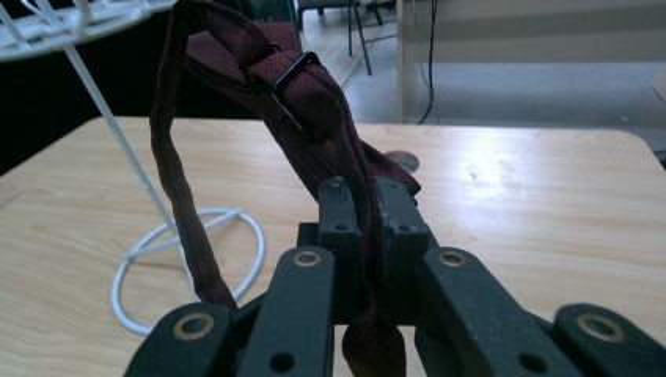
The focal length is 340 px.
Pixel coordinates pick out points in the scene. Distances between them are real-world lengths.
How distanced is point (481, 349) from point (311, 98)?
0.081 m

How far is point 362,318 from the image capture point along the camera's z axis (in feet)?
0.280

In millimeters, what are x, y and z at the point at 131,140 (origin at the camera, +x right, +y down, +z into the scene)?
(-305, -72, 515)

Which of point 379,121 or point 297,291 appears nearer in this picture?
point 297,291

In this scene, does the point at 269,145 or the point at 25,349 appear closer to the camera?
the point at 25,349

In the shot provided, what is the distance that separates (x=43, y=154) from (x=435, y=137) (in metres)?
0.584

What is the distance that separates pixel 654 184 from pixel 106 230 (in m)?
0.532

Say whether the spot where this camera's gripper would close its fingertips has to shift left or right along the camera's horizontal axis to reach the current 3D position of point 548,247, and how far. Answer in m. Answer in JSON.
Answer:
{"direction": "right", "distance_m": 0.164}

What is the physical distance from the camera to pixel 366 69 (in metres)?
2.289

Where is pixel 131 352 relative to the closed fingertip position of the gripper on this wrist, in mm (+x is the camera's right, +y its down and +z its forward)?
(-157, 115, 138)

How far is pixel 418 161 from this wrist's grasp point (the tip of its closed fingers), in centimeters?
28.1

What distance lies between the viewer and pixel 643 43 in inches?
45.58

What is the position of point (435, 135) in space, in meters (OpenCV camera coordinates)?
(0.124, -0.063, 0.410)

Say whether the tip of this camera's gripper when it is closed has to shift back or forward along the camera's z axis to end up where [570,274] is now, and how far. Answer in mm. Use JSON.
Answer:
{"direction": "forward", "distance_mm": 139}

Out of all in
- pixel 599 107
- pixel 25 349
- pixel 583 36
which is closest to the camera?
pixel 25 349

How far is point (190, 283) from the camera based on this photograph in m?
0.289

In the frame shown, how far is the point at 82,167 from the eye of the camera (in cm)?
47.6

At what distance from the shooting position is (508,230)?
0.952ft

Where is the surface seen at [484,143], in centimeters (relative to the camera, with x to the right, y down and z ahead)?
(17.2, -5.0, 38.5)

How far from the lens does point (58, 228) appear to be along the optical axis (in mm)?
377

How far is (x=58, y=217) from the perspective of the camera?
39.4 cm

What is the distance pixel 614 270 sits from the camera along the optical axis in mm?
248

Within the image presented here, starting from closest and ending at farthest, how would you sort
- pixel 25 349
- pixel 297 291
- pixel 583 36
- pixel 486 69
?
pixel 297 291, pixel 25 349, pixel 583 36, pixel 486 69

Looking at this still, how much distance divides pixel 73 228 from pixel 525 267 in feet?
1.470

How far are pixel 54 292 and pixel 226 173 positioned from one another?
198 millimetres

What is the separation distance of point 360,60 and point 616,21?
1.500 meters
